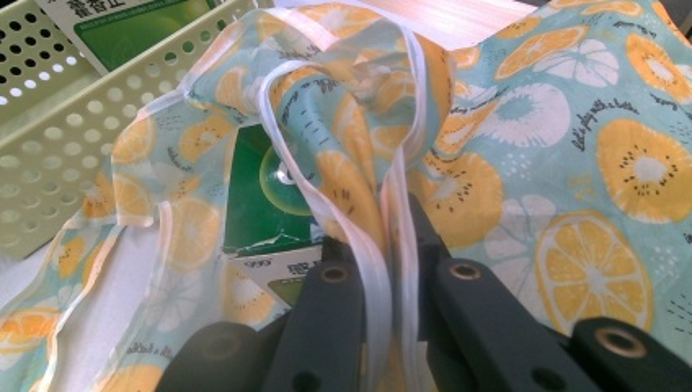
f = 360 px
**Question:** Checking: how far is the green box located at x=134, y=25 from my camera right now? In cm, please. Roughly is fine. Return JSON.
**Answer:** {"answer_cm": 34}

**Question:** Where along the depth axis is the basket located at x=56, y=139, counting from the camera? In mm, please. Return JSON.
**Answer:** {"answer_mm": 228}

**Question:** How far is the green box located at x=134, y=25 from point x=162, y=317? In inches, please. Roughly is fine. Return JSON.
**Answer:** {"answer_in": 11}

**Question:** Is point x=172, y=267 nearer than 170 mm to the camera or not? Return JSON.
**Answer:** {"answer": false}

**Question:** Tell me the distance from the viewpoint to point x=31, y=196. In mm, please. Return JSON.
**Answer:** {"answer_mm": 240}

